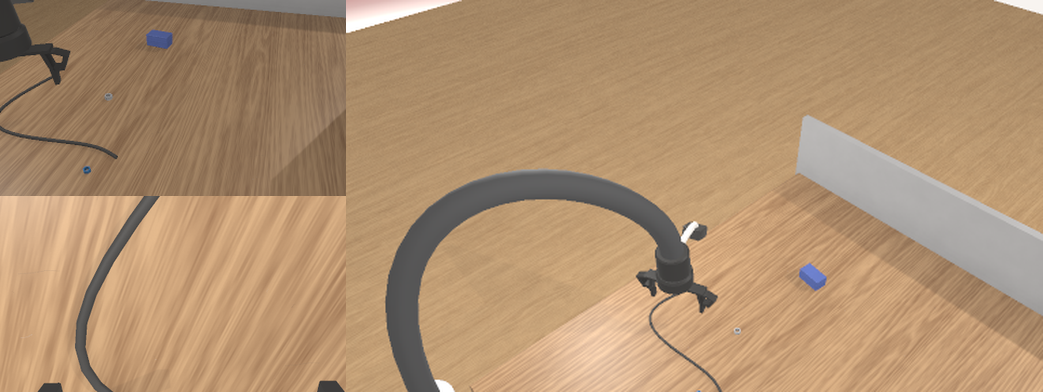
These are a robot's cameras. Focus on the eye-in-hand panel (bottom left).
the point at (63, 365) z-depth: 19 cm.
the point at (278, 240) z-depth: 16 cm.
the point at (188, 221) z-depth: 15 cm.
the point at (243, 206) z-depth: 15 cm.
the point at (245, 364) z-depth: 19 cm.
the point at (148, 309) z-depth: 17 cm.
